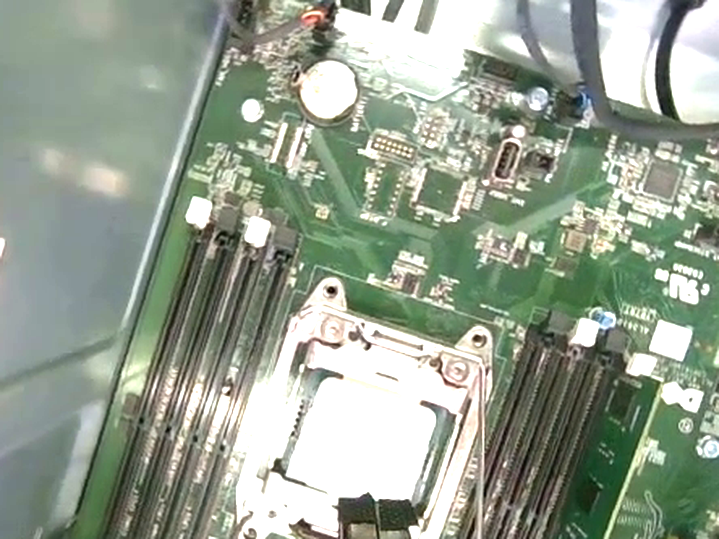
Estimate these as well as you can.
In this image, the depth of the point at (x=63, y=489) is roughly 0.227 m.
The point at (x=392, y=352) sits 0.229 m from the camera.
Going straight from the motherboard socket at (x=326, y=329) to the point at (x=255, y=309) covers 0.027 m.
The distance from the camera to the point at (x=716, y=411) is 0.238 m.
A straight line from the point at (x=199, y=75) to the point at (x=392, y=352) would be 0.119 m long.
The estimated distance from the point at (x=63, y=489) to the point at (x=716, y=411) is 0.241 m.
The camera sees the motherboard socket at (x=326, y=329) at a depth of 0.227 m.
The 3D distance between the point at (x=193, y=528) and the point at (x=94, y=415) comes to 0.056 m.
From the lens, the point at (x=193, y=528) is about 0.234 m away.
